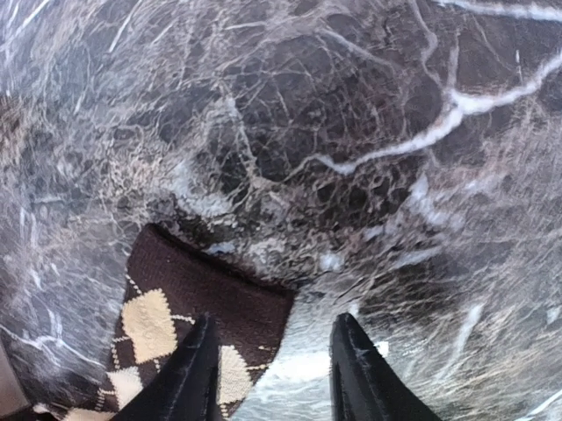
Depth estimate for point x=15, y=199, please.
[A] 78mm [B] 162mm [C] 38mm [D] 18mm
B
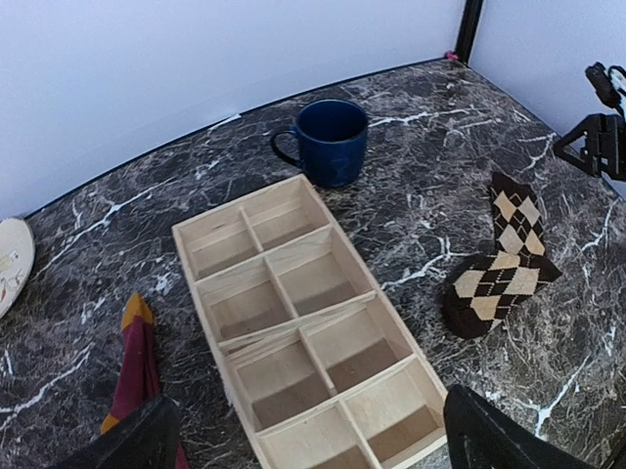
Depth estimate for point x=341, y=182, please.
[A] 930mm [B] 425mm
B
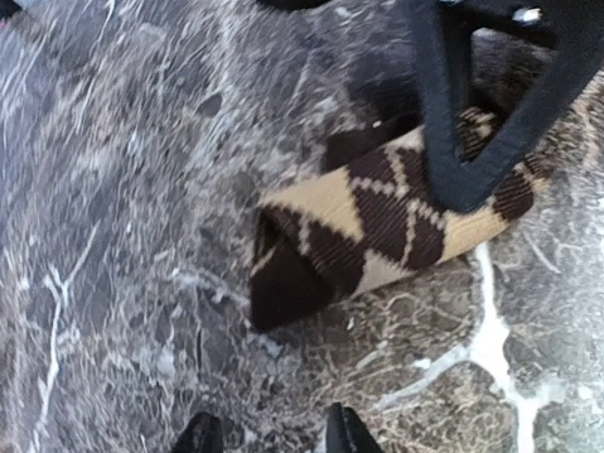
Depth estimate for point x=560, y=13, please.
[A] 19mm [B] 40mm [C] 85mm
C
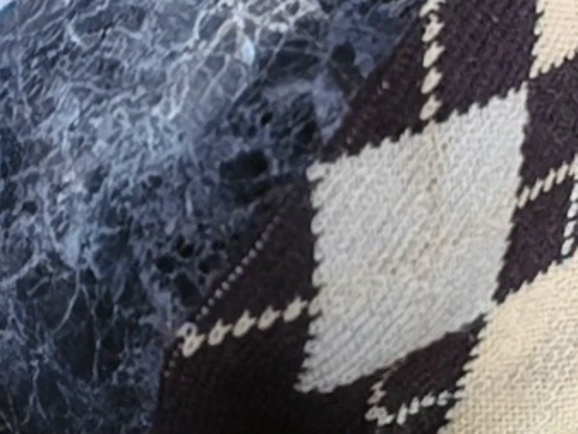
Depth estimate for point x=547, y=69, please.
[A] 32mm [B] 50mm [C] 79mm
C
